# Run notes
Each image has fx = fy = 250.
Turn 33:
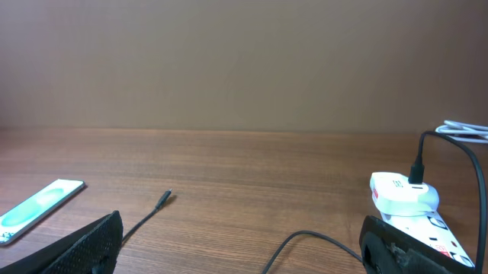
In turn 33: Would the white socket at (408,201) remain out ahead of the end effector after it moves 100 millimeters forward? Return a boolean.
true
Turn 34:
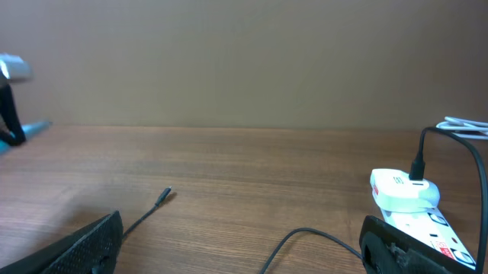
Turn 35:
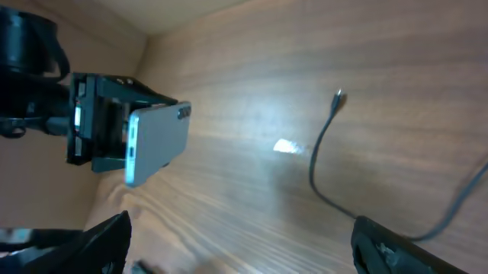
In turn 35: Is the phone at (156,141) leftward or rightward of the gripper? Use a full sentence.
For alignment with the phone at (156,141), the direction of travel is left.
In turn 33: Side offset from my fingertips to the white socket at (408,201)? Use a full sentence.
The lateral move that lines the hand up with the white socket at (408,201) is 200 millimeters to the right.
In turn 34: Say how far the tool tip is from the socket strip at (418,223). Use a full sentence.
The gap between the jaw tips and the socket strip at (418,223) is about 295 millimeters.
